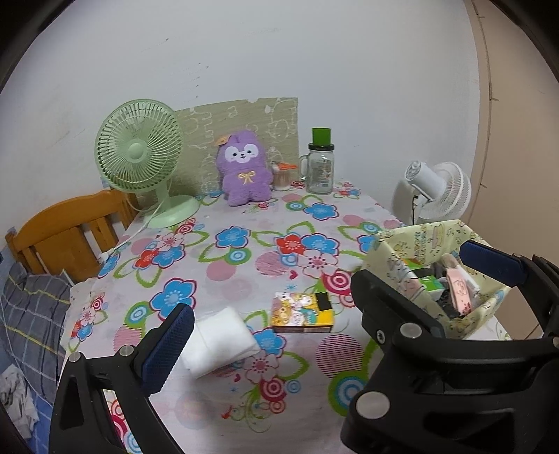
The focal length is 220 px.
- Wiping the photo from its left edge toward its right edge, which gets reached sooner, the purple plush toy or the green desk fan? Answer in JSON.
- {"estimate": "the green desk fan"}
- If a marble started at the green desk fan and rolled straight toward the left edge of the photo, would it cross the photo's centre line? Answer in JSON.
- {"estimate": "no"}
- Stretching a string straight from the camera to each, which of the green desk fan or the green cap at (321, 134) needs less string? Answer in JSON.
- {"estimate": "the green desk fan"}
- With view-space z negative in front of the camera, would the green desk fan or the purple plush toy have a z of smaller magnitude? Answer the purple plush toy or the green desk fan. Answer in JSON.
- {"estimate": "the green desk fan"}
